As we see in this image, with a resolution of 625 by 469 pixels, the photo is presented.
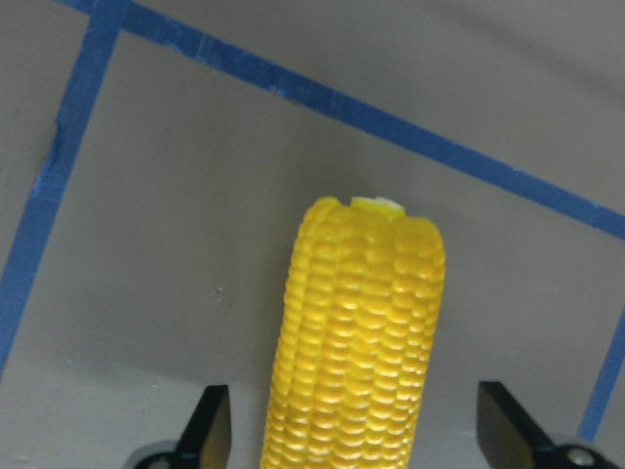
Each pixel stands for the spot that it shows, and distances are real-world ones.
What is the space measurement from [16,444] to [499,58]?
0.228 m

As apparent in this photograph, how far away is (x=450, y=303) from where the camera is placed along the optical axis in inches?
7.23

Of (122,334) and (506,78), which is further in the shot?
(506,78)

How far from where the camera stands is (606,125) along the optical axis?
0.191 meters

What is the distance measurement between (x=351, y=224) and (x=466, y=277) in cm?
7.7

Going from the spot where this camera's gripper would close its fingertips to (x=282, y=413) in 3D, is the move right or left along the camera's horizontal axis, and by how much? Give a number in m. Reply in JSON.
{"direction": "left", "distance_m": 0.022}

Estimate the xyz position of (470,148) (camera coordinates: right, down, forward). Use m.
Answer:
(0.061, -0.034, 0.179)

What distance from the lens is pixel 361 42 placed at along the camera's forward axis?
16.7 centimetres

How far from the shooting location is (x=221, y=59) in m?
0.158

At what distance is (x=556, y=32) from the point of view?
18.2 centimetres

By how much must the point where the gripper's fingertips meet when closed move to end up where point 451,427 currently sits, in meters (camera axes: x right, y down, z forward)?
(0.045, 0.023, 0.028)

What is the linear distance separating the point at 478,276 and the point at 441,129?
6.1 centimetres

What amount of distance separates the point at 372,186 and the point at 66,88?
0.363 feet

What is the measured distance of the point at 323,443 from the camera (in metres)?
0.130

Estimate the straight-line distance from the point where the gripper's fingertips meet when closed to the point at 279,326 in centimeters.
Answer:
3.6

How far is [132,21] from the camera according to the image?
151mm

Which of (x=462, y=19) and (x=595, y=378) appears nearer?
(x=462, y=19)

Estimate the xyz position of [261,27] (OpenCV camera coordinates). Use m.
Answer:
(-0.020, -0.073, 0.159)

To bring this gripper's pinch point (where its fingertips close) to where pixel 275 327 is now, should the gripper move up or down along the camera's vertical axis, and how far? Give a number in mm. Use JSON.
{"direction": "up", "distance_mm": 23}

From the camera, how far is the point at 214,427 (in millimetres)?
120

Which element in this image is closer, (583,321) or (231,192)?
(231,192)

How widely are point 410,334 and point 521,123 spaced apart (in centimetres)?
10.6

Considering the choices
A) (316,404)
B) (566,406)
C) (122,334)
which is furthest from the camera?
(566,406)

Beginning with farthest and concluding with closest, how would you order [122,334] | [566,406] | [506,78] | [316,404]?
[566,406] > [506,78] > [122,334] > [316,404]

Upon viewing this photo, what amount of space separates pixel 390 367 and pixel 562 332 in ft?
0.356

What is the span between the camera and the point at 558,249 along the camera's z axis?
192 mm

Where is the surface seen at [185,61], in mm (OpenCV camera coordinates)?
(-45, -59, 155)
